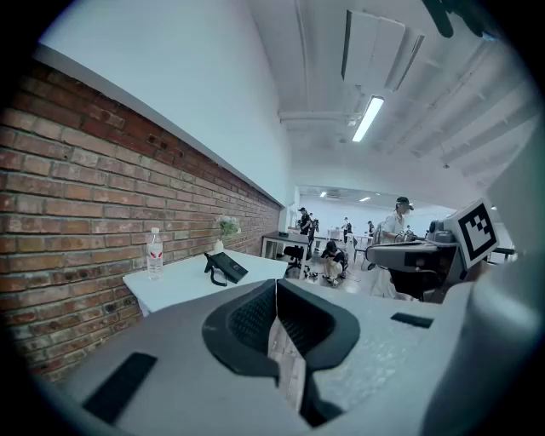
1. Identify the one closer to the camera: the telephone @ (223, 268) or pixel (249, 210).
the telephone @ (223, 268)
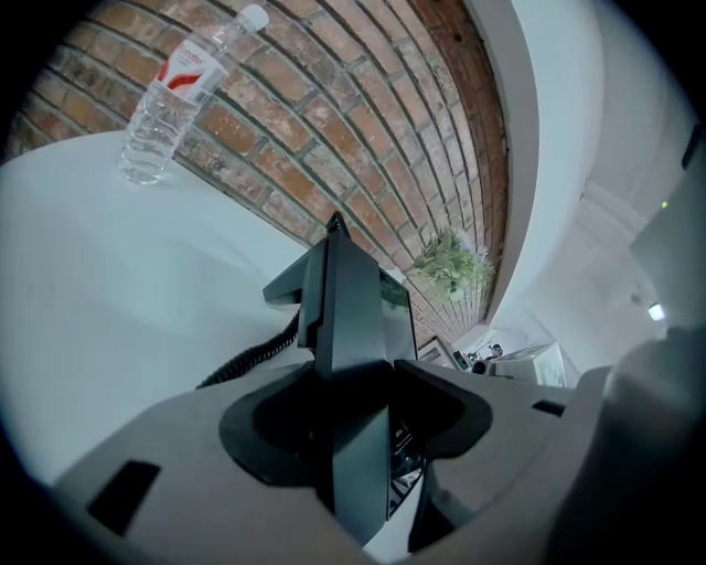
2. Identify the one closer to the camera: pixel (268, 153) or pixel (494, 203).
pixel (268, 153)
